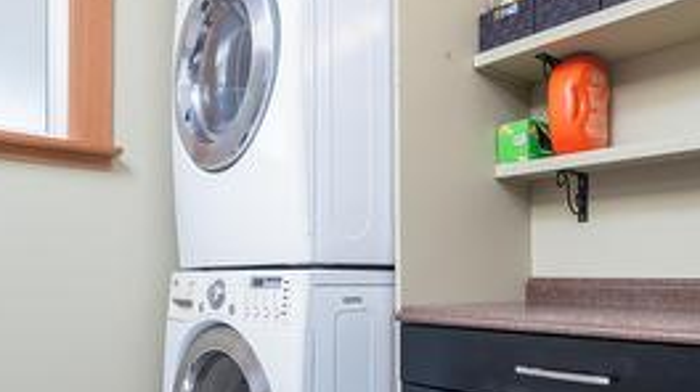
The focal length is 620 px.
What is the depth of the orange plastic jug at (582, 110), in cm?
165.3
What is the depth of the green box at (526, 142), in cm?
171.5
